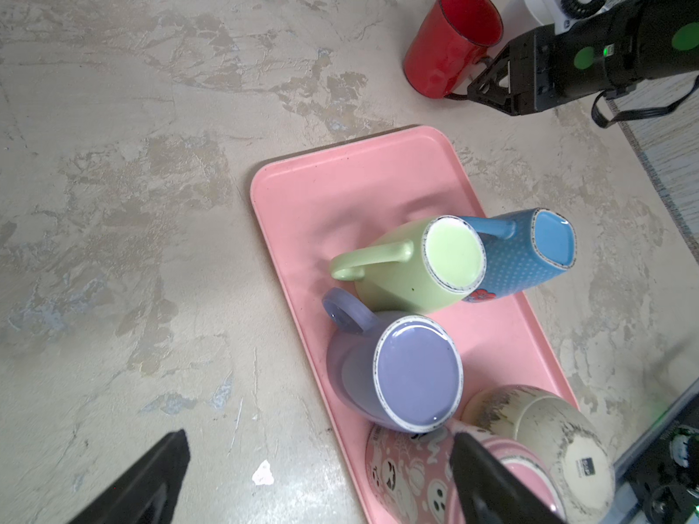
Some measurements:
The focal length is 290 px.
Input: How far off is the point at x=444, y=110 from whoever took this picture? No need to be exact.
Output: 421 mm
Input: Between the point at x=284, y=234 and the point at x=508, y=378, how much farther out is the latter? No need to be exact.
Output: 59 mm
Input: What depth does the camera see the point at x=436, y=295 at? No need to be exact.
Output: 232 mm
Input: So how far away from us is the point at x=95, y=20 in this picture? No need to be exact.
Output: 273 mm
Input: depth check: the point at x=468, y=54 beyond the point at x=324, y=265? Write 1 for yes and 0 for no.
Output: 1
